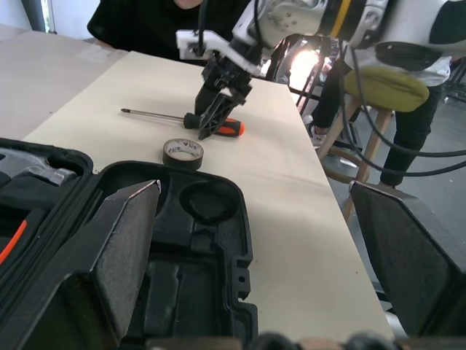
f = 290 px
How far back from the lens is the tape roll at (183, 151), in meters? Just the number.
0.356
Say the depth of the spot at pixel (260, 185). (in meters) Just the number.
0.355
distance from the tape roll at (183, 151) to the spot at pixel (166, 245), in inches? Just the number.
6.0
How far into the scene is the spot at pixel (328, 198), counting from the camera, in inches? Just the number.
14.3
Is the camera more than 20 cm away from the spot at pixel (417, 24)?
Yes.
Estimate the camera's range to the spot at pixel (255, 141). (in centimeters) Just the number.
44.0
